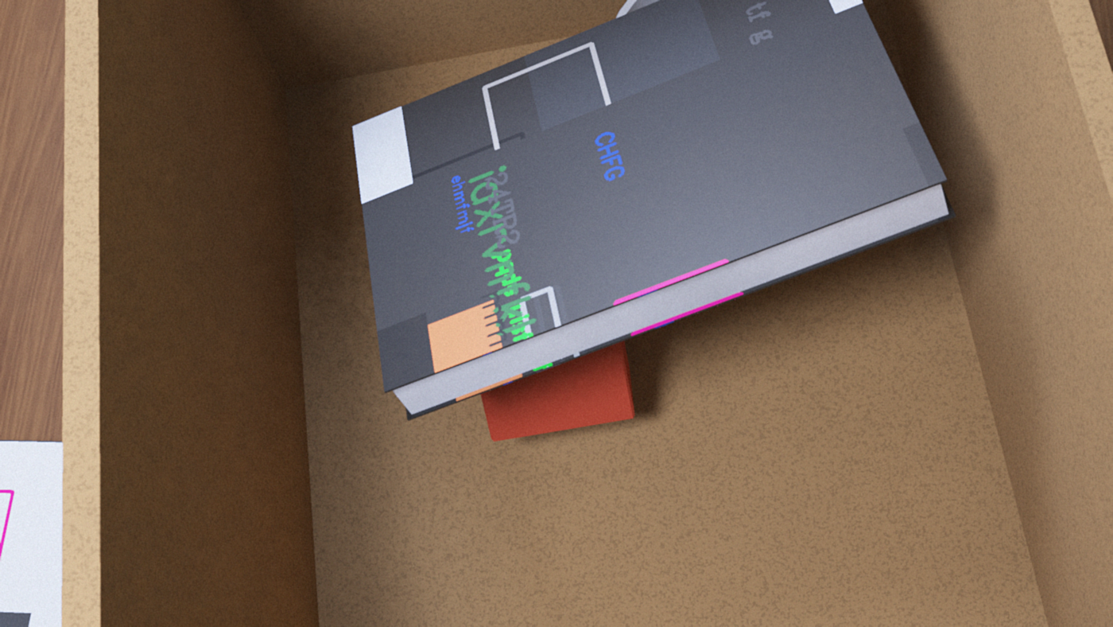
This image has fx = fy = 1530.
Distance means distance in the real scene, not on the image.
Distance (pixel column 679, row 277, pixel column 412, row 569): 18.8 centimetres.
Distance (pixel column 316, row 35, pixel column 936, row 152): 27.5 centimetres.
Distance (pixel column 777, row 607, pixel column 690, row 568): 3.7 centimetres.
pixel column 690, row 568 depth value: 60.1 centimetres.
